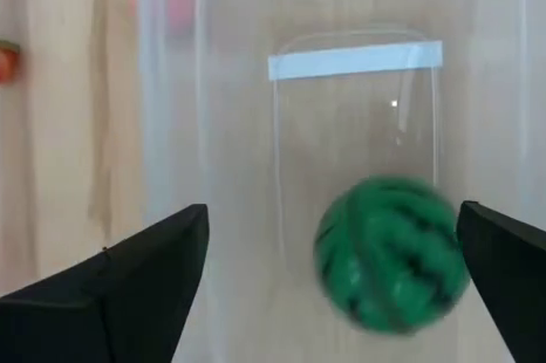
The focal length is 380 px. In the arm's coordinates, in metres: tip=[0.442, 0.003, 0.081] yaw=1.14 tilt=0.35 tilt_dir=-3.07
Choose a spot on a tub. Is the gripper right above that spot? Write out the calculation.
Tub: at (212, 81)
Going straight down, the gripper lands at: (345, 183)
Error right in the image ≈ -0.068 m
Error up in the image ≈ 0.051 m
Image right, in the arm's axes = (cos(yaw), sin(yaw)) = (cos(1.14), sin(1.14)) = (0.418, 0.909)
Image up, in the arm's axes = (-sin(yaw), cos(yaw)) = (-0.909, 0.418)
Move = error right × image right + error up × image up = -0.068 × (0.418, 0.909) + 0.051 × (-0.909, 0.418) = (-0.075, -0.040) m
New position = tip + move = (0.442, 0.003) + (-0.075, -0.040) = (0.367, -0.037) m
Length of the move = √((-0.075)² + (-0.040)²) = 0.085 m
Lined up (within 0.02 m)? 0.085 ≥ 0.02, so no
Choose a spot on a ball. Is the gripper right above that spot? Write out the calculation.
Ball: at (390, 252)
Going straight down, the gripper lands at: (345, 183)
Error right in the image ≈ 0.018 m
Error up in the image ≈ -0.018 m
Image right, in the arm's axes = (cos(yaw), sin(yaw)) = (cos(1.14), sin(1.14)) = (0.418, 0.909)
Image up, in the arm's axes = (-sin(yaw), cos(yaw)) = (-0.909, 0.418)
Move = error right × image right + error up × image up = 0.018 × (0.418, 0.909) + (-0.018) × (-0.909, 0.418) = (0.024, 0.009) m
New position = tip + move = (0.442, 0.003) + (0.024, 0.009) = (0.466, 0.012) m
Length of the move = √(0.024² + 0.009²) = 0.026 m
Lined up (within 0.02 m)? 0.026 ≥ 0.02, so no
